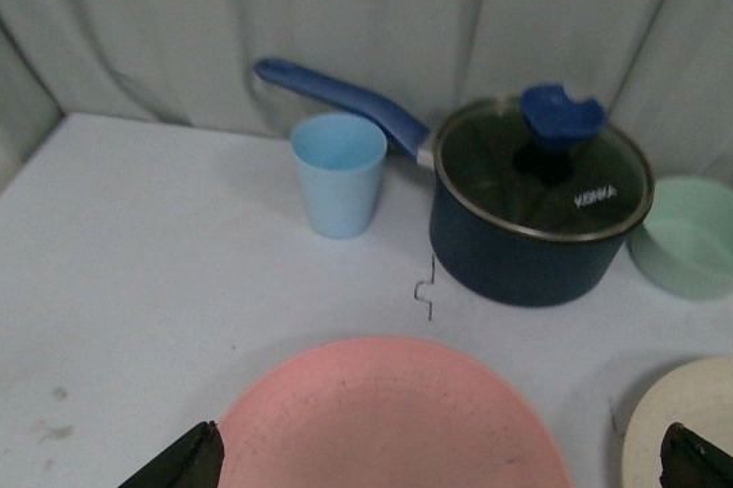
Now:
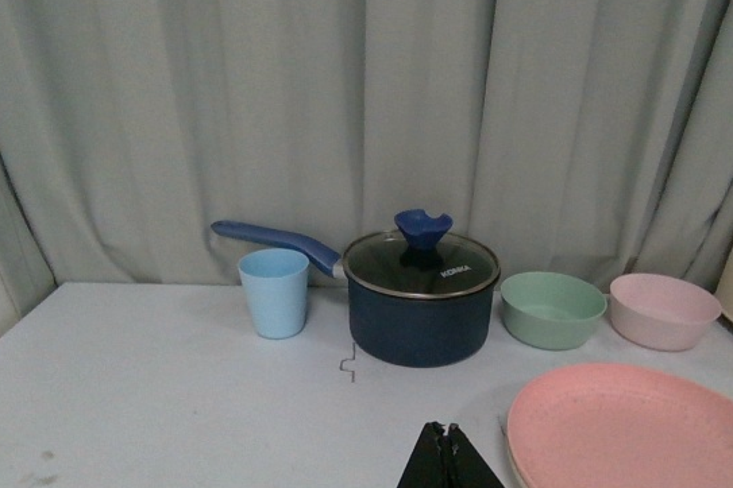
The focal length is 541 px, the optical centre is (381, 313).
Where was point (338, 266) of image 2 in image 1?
[425, 151]
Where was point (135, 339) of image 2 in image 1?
[159, 218]
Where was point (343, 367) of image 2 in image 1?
[418, 294]
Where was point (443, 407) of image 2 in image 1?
[545, 380]
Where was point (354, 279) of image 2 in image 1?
[447, 187]
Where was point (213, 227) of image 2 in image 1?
[257, 69]
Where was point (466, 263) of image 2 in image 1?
[609, 182]
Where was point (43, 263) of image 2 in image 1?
[39, 88]
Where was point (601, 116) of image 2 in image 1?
out of view
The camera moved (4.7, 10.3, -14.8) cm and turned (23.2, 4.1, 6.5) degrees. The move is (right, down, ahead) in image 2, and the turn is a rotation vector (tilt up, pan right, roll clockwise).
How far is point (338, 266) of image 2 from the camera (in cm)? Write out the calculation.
In image 1: (425, 151)
Lens distortion: small
Without the rotation = (425, 151) rotated by (-23.2, -4.1, -6.5) degrees = (379, 373)
Disparity in y = 373 − 266 = 107 px
Pixels from centre = 373 − 313 = 60 px
Depth = (focal length × move down − pixels from centre × move ahead) ÷ disparity = (541 × 10.3 − 60 × (-14.8)) ÷ 107 = (5572.3 − (-888)) ÷ 107 = 6460.3 ÷ 107 = 60.4 cm
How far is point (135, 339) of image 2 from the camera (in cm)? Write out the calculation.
In image 1: (159, 218)
Lens distortion: small
Without the rotation = (159, 218) rotated by (-23.2, -4.1, -6.5) degrees = (110, 470)
Disparity in y = 470 − 339 = 131 px
Pixels from centre = 470 − 313 = 157 px
Depth = (focal length × move down − pixels from centre × move ahead) ÷ disparity = (541 × 10.3 − 157 × (-14.8)) ÷ 131 = (5572.3 − (-2323.6)) ÷ 131 = 7895.9 ÷ 131 = 60.3 cm
